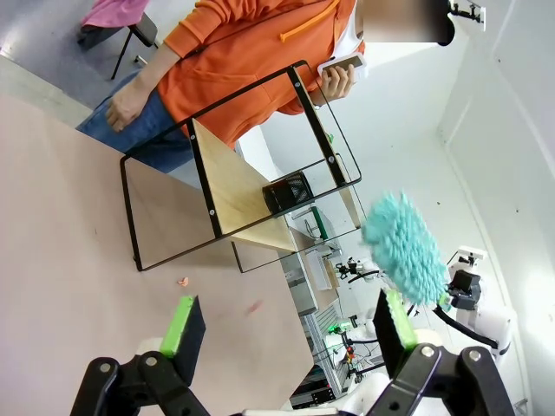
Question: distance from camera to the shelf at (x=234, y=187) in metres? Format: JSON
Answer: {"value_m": 0.53}

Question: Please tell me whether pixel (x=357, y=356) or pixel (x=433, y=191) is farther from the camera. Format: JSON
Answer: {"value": "pixel (x=433, y=191)"}

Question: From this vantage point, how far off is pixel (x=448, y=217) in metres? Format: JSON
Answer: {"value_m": 3.23}

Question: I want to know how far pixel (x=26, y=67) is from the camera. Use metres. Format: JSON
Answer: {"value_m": 0.93}

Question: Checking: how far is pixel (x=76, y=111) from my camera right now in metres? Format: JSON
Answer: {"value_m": 1.23}

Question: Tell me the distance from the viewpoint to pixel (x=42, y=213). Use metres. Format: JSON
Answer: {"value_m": 0.31}

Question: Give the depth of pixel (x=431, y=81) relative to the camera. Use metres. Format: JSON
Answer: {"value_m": 2.26}

